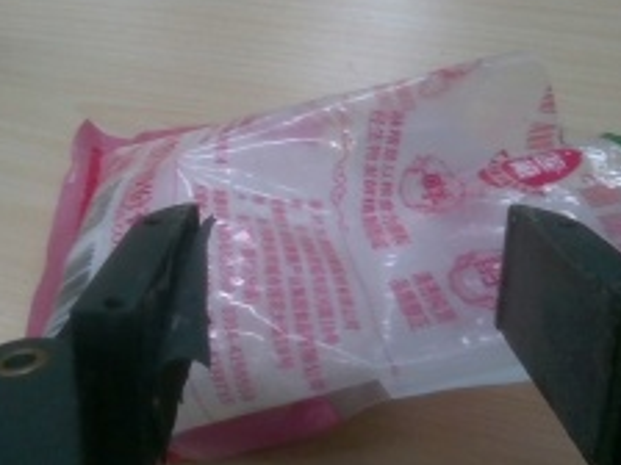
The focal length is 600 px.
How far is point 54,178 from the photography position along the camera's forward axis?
0.811 ft

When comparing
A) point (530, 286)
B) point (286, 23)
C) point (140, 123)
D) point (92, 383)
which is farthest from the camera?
point (286, 23)

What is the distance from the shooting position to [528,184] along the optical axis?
0.15 m

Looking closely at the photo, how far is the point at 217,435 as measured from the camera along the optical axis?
14.6 centimetres

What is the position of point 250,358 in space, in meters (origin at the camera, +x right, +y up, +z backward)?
(-0.013, -0.027, -0.131)

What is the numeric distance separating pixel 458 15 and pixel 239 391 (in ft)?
0.92

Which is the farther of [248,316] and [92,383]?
[248,316]

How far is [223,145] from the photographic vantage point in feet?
0.54

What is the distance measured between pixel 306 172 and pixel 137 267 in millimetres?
85

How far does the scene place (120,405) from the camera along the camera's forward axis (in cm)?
7.1

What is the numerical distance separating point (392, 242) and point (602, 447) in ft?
0.26

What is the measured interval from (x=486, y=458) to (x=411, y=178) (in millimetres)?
82

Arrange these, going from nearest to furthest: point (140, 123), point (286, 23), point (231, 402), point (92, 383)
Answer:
point (92, 383) < point (231, 402) < point (140, 123) < point (286, 23)

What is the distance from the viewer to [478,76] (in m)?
0.17

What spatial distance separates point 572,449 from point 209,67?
23.2 centimetres

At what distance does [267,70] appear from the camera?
30.1 centimetres

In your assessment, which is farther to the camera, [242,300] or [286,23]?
[286,23]

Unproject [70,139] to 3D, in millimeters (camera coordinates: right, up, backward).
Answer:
(-107, 42, -265)

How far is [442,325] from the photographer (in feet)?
0.43

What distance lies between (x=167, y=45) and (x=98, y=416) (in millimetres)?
279

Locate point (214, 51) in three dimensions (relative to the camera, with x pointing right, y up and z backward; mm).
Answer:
(-51, 96, -314)

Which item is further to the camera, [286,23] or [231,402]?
[286,23]

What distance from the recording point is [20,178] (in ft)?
0.81
